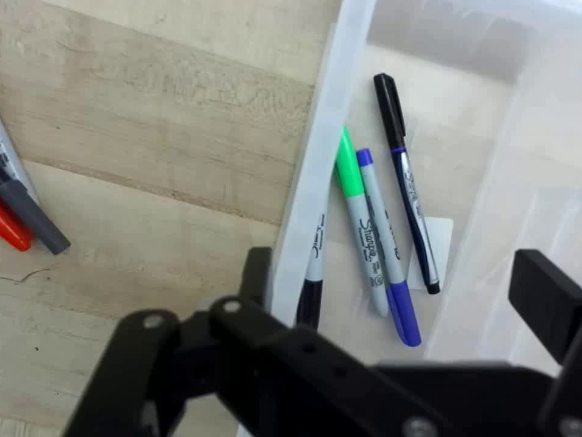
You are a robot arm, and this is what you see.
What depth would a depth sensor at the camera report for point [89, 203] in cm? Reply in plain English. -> Roughly 28.9 centimetres.
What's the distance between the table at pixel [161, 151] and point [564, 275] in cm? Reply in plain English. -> It comes to 23.0 centimetres.
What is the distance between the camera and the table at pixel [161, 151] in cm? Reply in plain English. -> It's roughly 28.2 centimetres from the lens.
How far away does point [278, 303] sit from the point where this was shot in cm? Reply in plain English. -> 17.7 centimetres.
